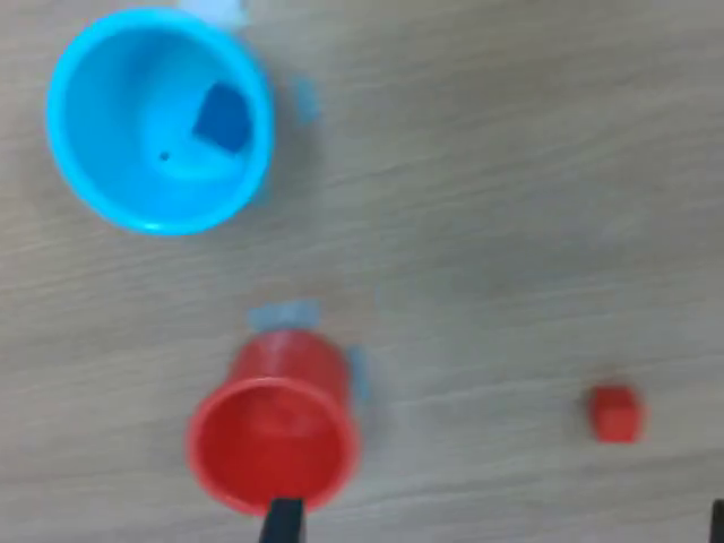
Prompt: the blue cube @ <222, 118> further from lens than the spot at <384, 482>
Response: Nope.

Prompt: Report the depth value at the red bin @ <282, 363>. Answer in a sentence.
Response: The red bin @ <282, 363> sits about 38.7 centimetres away.

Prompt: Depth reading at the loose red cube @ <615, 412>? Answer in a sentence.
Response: It's 42.5 centimetres away.

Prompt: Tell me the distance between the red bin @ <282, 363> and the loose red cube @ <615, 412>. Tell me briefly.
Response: roughly 20.6 centimetres

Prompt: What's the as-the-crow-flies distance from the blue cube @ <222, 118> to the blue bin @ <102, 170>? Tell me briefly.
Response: Around 6.4 centimetres.

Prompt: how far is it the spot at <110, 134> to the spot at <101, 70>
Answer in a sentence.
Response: My estimate is 3.6 centimetres.

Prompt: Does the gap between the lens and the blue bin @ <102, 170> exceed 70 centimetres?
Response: Nope.

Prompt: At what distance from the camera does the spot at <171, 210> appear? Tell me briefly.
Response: 34.4 centimetres, roughly.

